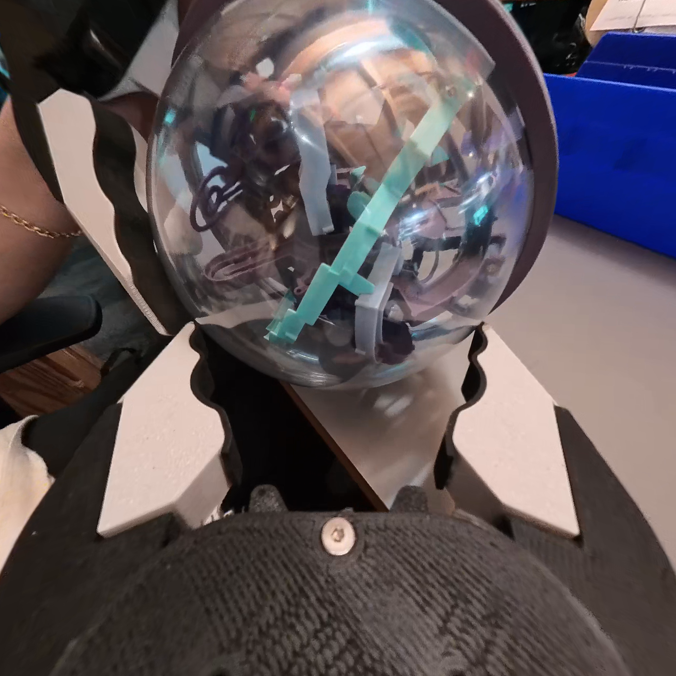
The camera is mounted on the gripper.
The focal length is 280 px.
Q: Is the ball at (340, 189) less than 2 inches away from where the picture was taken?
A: No
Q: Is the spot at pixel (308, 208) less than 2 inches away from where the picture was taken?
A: No
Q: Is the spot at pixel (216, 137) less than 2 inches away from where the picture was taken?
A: No
